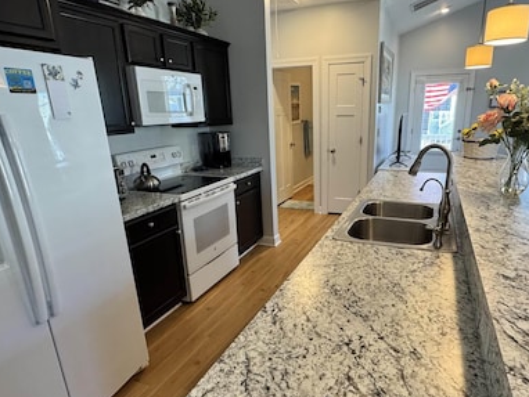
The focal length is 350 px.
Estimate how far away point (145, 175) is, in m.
2.680
